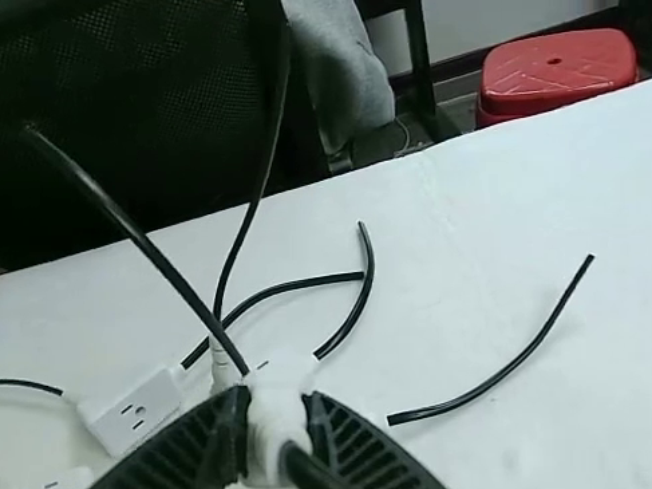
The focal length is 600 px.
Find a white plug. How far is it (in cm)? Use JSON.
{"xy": [123, 418], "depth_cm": 29.7}
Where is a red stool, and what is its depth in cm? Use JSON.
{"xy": [537, 74], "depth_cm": 102.3}
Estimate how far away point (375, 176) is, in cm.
43.7
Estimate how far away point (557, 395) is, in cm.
26.9
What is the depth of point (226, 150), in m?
0.577
